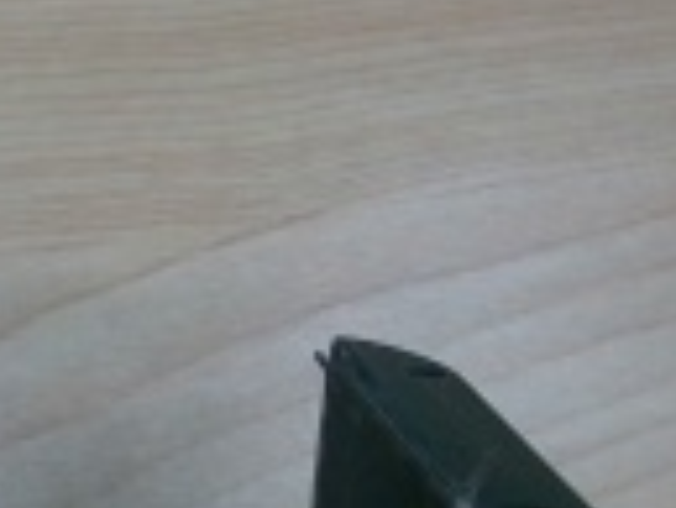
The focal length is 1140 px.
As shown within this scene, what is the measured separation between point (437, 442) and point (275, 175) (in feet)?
0.266

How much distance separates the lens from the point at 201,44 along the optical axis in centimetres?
16.8

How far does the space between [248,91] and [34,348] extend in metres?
0.053

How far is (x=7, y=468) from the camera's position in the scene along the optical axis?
12.2 cm

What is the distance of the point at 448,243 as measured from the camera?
16.1 centimetres

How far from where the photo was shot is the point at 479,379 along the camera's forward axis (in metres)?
0.150

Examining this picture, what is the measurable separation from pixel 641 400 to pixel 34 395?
77mm

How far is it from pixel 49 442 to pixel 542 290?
0.230 feet

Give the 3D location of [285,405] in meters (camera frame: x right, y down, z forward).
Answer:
(-0.006, 0.018, 0.139)

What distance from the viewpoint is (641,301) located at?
0.544 feet

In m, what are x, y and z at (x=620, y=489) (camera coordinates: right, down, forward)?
(0.033, 0.029, 0.148)

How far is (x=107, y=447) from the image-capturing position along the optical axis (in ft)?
0.420

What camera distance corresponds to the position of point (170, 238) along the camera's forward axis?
0.483 ft

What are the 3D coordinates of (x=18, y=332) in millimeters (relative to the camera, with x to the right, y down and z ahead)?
(-38, 9, 132)

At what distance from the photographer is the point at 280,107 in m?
0.166

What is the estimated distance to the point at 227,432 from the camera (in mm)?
134
